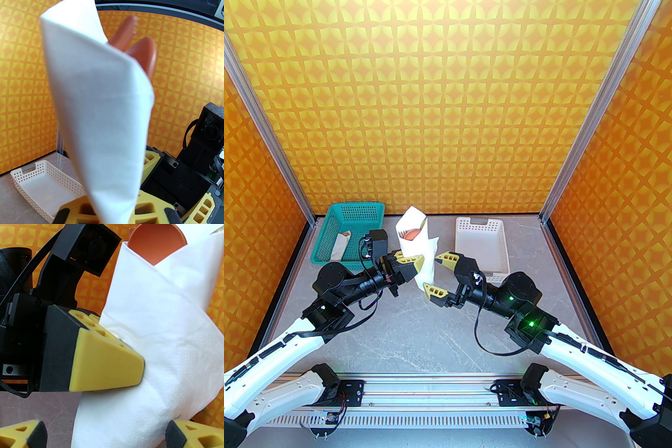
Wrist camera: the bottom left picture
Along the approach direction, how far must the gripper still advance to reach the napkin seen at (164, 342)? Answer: 0.8 in from the fingertips.
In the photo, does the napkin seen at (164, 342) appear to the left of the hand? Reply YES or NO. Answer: NO
